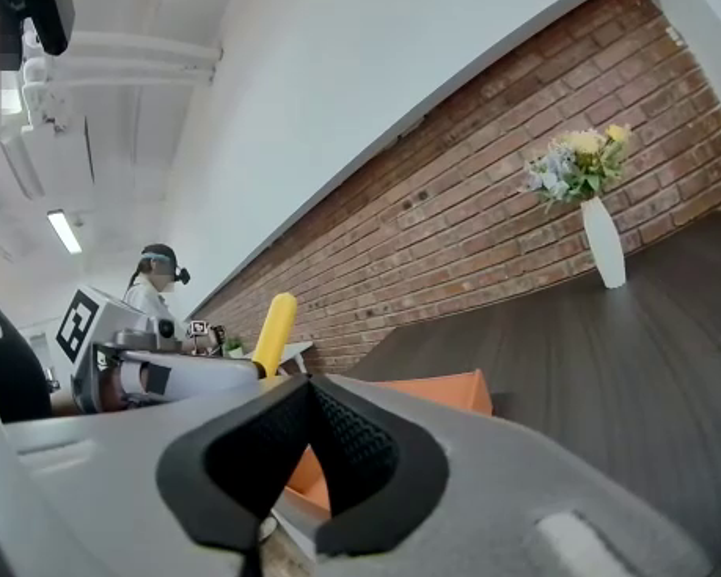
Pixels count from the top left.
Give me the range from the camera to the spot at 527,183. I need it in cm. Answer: 61.1 cm.
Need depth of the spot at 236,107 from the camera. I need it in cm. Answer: 104.2 cm.
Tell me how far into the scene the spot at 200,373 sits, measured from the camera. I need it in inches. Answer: 4.9 in.
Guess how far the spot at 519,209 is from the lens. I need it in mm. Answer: 652 mm.
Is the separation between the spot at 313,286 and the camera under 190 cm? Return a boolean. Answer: True
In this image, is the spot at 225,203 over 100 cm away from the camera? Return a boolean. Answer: True
